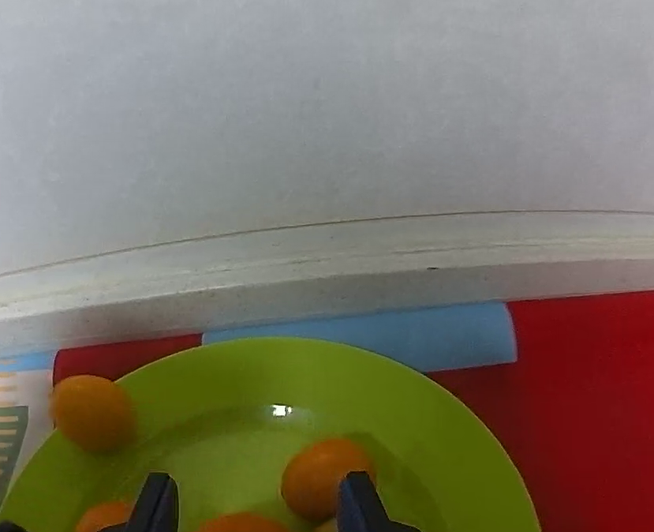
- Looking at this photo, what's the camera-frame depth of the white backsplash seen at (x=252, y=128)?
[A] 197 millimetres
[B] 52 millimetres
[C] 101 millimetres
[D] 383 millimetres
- [A]
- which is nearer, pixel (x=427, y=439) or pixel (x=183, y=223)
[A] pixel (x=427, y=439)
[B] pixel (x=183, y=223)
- [A]
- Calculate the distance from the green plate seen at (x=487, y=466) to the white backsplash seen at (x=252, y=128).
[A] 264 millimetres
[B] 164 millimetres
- [B]
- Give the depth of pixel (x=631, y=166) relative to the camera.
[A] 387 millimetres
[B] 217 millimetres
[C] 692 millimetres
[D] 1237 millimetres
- [B]
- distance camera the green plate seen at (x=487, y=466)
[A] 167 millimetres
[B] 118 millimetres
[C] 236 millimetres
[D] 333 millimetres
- [A]
